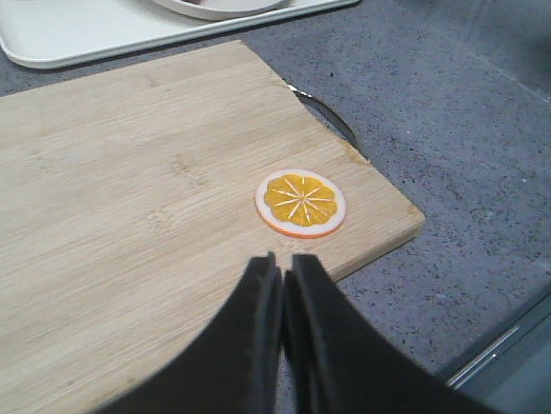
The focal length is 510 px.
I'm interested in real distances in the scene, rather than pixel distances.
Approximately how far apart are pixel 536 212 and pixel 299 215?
178mm

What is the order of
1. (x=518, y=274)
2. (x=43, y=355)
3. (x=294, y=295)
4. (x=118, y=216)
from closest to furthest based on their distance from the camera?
(x=294, y=295), (x=43, y=355), (x=118, y=216), (x=518, y=274)

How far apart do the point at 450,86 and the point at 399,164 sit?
128 millimetres

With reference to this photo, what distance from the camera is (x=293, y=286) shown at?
108 millimetres

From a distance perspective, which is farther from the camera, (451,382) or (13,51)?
(13,51)

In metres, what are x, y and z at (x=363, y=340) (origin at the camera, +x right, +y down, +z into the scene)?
(0.013, 0.020, 0.081)

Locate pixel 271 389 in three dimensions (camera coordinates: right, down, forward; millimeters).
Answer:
(-1, 30, 90)

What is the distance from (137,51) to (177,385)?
42.2cm

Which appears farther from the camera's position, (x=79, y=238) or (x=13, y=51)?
(x=13, y=51)

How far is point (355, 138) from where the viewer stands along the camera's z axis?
396mm

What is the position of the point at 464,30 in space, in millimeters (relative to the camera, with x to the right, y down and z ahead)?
(201, -188, 537)

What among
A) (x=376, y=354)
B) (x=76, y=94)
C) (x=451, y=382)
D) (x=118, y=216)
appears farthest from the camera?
(x=76, y=94)

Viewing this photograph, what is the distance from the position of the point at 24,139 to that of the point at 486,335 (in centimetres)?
31.1

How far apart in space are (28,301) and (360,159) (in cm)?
22.2

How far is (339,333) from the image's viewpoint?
83mm

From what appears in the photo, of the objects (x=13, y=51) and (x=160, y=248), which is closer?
(x=160, y=248)

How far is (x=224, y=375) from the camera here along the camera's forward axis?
2.82 inches

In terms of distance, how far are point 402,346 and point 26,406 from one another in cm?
18.6

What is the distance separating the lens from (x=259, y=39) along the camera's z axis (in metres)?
0.485

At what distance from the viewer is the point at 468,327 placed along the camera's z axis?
30.1 centimetres

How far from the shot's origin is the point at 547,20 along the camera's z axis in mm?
571

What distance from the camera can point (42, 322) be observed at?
0.857 ft

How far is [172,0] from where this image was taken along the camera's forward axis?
45.5cm
